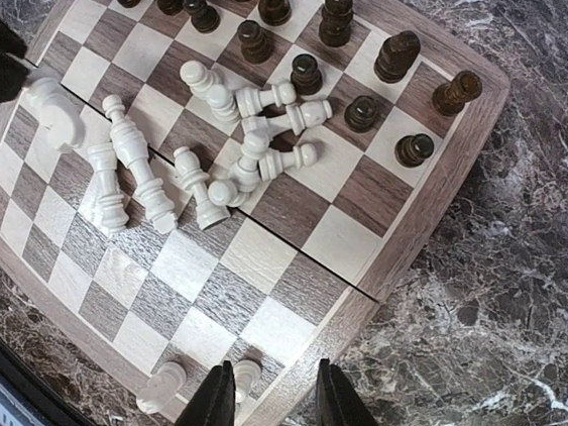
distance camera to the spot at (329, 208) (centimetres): 16.9
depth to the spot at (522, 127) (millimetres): 178
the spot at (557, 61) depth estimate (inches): 6.7
